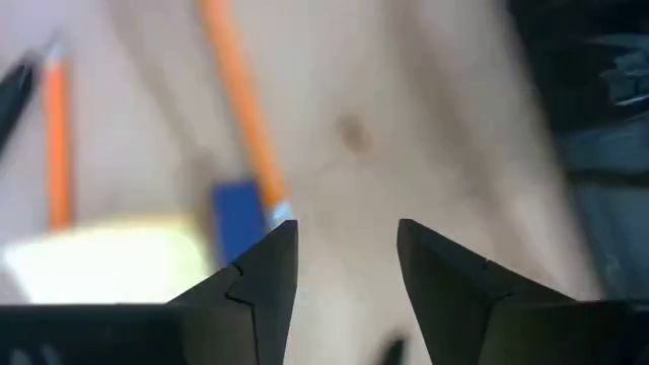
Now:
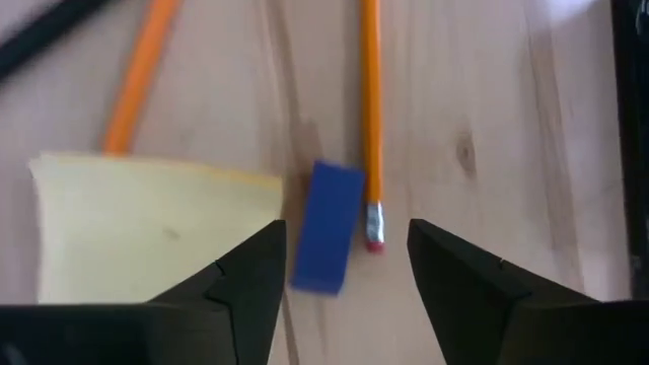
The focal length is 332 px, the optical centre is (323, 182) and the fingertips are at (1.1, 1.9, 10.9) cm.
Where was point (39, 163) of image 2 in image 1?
[6, 252]
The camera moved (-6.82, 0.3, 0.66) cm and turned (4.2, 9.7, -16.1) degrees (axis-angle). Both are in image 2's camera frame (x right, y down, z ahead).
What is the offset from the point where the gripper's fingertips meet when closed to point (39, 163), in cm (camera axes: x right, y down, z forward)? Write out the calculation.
Same point in image 1: (6, 252)
Lens distortion: small
Without the rotation = (6, 252) rotated by (-4.2, -9.7, 16.1) degrees = (-141, 174)
Parallax in x = -141 − 39 = -180 px
Pixels from centre = -141 − 323 = -464 px
Depth = (focal length × move right − pixels from centre × move ahead) ÷ parallax = (332 × (-6.82) − (-464) × 0.66) ÷ (-180) = (-2264.24 − (-306.24)) ÷ (-180) = -1958 ÷ (-180) = 10.9 cm
Right of the camera ≈ -9.5 cm
Down from the camera ≈ -0.6 cm
From the fingertips = (right, down, depth) − fingertips = (-9.5, -0.6, 10.9) − (1.1, 1.9, 10.9) = (-10.6, -2.5, 0.0) cm
If I closed now, would that point be between the fingertips? no
